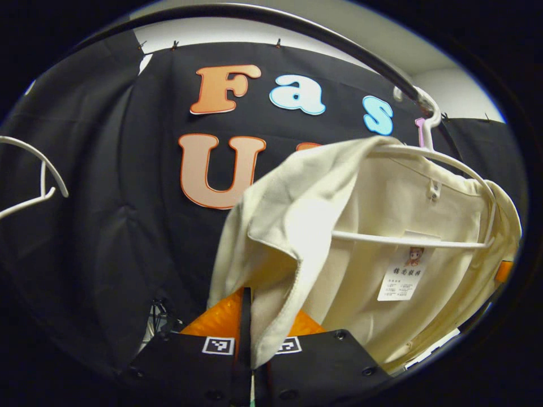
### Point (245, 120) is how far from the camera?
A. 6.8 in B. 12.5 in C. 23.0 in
C. 23.0 in

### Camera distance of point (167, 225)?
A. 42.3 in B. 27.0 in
B. 27.0 in

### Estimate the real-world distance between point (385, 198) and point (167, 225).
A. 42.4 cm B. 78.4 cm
B. 78.4 cm

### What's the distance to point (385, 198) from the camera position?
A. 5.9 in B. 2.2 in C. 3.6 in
A. 5.9 in

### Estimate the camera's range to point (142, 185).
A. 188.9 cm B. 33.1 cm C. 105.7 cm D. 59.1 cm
D. 59.1 cm

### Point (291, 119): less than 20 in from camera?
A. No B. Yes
A. No

